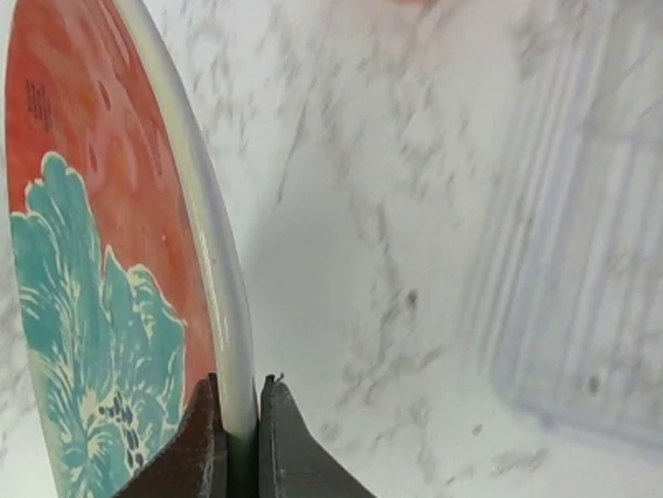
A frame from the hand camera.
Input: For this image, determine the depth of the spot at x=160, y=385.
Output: approx. 189 millimeters
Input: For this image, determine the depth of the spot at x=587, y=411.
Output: approx. 431 millimeters
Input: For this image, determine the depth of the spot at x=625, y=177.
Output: approx. 474 millimeters
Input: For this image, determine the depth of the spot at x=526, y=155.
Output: approx. 481 millimeters
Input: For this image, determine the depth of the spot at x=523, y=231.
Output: approx. 466 millimeters
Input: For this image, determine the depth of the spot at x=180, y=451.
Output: approx. 97 millimeters
